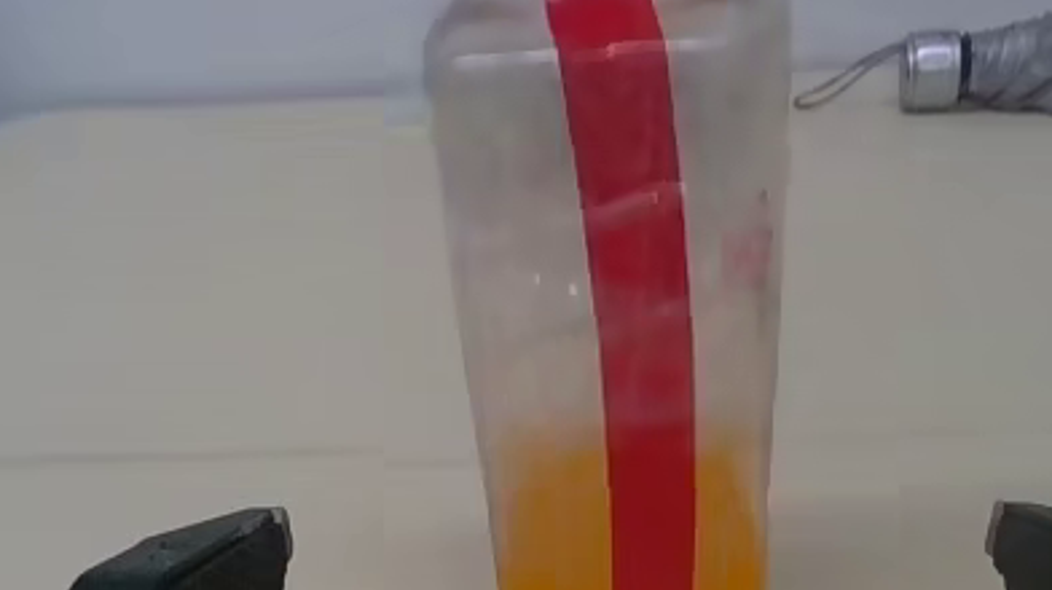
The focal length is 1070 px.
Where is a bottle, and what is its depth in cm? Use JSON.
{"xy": [605, 54], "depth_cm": 11.8}
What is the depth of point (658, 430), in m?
0.143
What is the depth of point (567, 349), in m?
0.137
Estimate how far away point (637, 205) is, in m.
0.126
